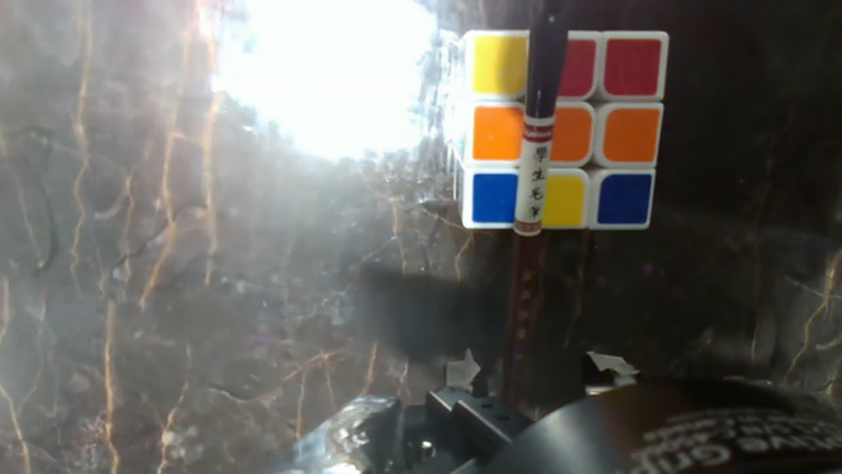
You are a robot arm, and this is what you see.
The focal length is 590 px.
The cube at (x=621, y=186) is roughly 1.7 cm across.
